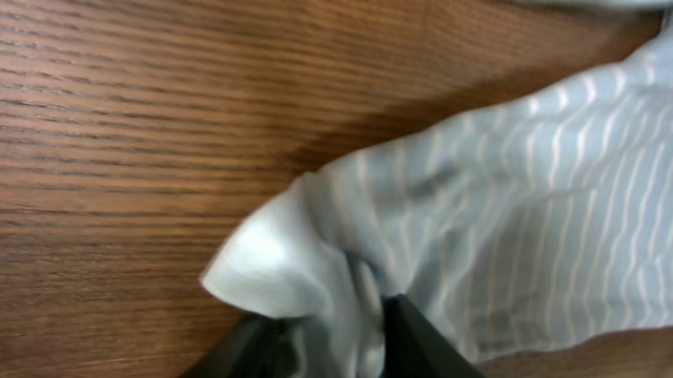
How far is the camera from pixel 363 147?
0.317 ft

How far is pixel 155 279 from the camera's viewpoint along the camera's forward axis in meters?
0.09

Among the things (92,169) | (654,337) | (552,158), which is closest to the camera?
(92,169)

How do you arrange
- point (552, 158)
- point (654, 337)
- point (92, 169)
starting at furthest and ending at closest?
point (654, 337)
point (552, 158)
point (92, 169)

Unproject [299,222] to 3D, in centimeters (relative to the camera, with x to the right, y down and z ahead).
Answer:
(-1.0, 0.8, 8.7)

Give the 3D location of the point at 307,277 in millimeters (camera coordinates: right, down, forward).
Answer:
(-7, 22, 86)

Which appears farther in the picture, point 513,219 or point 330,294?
point 513,219

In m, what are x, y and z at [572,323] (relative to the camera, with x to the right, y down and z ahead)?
(0.093, 0.053, 0.134)

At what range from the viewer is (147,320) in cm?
8.9

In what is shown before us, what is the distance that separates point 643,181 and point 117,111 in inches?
6.87

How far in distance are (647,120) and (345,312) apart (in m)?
0.13

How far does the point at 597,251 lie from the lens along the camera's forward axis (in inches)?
5.10

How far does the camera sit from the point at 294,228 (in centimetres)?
8.7

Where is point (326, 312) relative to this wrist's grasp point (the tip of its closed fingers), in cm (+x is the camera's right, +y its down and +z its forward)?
(-0.2, -0.2, -0.8)

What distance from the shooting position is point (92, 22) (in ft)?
0.24

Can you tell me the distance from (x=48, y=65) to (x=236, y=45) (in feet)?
0.13

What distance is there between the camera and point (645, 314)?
146 millimetres

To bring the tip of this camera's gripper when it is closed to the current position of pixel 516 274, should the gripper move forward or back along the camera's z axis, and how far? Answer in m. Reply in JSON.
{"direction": "forward", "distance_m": 0.024}

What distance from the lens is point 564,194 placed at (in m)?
0.12

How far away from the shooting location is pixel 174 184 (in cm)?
8.4

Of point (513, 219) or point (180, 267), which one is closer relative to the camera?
point (180, 267)

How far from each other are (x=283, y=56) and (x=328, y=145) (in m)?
0.03

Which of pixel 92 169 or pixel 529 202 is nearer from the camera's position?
pixel 92 169

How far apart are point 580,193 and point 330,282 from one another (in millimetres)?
97

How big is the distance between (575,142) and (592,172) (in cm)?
1.6

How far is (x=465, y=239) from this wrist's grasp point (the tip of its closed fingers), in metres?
0.05

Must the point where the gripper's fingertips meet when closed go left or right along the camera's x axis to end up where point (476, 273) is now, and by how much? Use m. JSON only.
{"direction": "right", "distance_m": 0.048}
